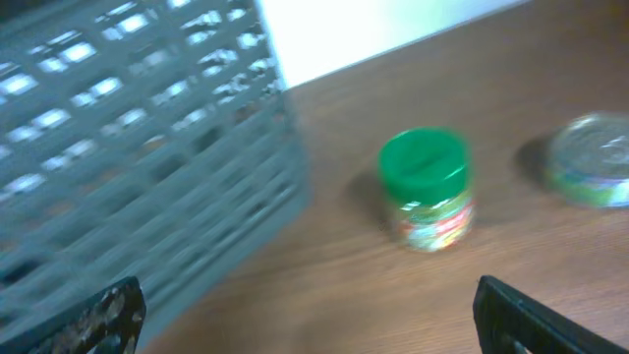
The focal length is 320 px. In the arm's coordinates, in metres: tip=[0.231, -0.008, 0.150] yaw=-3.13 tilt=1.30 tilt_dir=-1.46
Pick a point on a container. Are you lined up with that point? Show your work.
Container: pixel (588, 150)
Where the gripper would land if it went straight down: below the image
Error right in the image ≈ 0.189 m
Error up in the image ≈ 0.157 m
Image right, in the arm's axes = (cos(yaw), sin(yaw)) = (cos(-3.13), sin(-3.13)) = (-1.000, -0.012)
Image up, in the arm's axes = (-sin(yaw), cos(yaw)) = (0.012, -1.000)
Move = error right × image right + error up × image up = 0.189 × (-1.000, -0.012) + 0.157 × (0.012, -1.000) = (-0.187, -0.159) m
New position = tip + move = (0.231, -0.008) + (-0.187, -0.159) = (0.044, -0.167) m
Length of the move = √((-0.187)² + (-0.159)²) = 0.245 m
Lined up (within 0.02 m)? 0.245 ≥ 0.02, so no
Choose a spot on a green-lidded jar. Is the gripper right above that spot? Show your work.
Green-lidded jar: pixel (425, 155)
Where the gripper would land if it went straight down: below the image
Error right in the image ≈ 0.062 m
Error up in the image ≈ 0.142 m
Image right, in the arm's axes = (cos(yaw), sin(yaw)) = (cos(-3.13), sin(-3.13)) = (-1.000, -0.012)
Image up, in the arm's axes = (-sin(yaw), cos(yaw)) = (0.012, -1.000)
Move = error right × image right + error up × image up = 0.062 × (-1.000, -0.012) + 0.142 × (0.012, -1.000) = (-0.060, -0.143) m
New position = tip + move = (0.231, -0.008) + (-0.060, -0.143) = (0.171, -0.151) m
Length of the move = √((-0.060)² + (-0.143)²) = 0.155 m
Lined up (within 0.02 m)? 0.155 ≥ 0.02, so no
